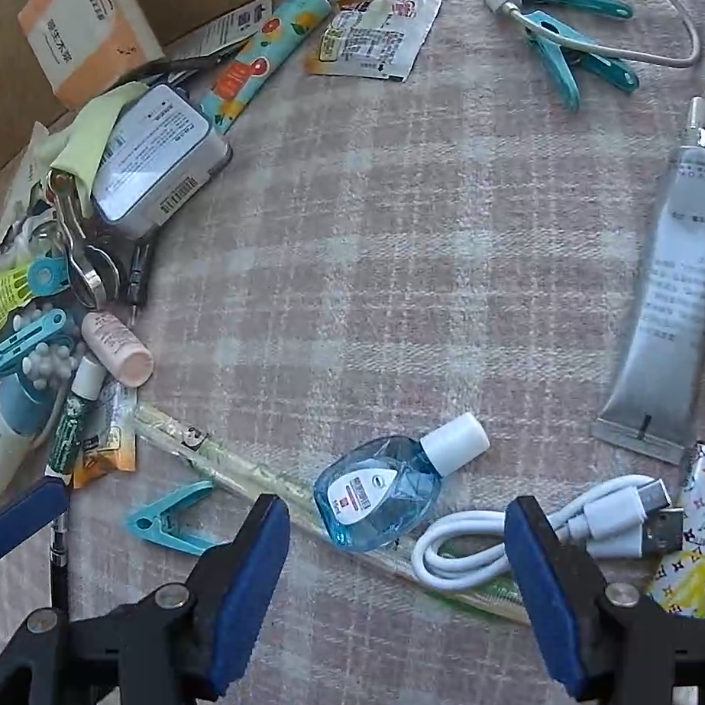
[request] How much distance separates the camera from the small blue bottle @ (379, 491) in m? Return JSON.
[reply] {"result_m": 0.132}
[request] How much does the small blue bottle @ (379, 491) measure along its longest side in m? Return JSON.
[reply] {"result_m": 0.054}
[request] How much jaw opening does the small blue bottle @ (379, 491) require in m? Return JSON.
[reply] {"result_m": 0.026}
